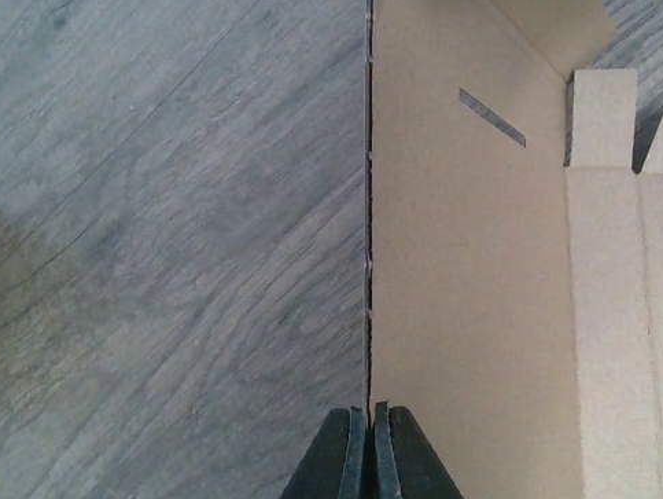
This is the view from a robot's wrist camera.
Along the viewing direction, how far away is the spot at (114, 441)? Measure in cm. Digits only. 32.5
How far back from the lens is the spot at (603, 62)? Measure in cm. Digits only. 24.3
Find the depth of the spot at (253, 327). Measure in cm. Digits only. 29.9
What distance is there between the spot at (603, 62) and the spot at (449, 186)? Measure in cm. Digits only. 15.9
